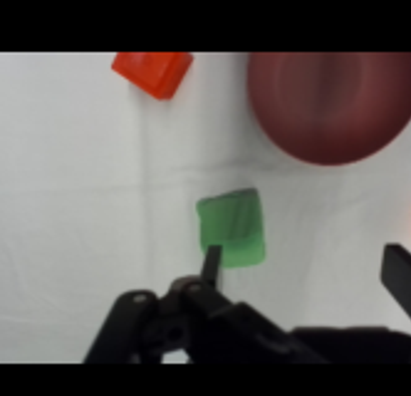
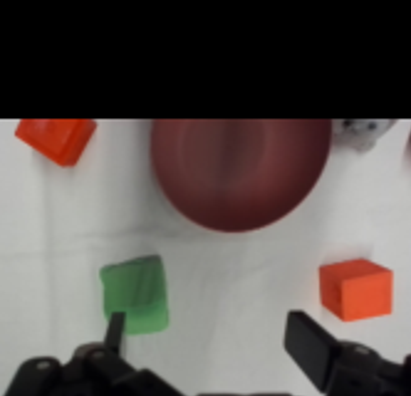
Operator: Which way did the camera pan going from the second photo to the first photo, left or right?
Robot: Left.
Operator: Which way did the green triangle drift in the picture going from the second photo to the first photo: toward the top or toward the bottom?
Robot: Toward the top.
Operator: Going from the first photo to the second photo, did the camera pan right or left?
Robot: Right.
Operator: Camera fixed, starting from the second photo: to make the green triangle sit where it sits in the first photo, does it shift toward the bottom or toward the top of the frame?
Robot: Toward the top.
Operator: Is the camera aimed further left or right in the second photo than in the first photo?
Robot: Right.
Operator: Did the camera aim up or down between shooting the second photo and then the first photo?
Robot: Down.
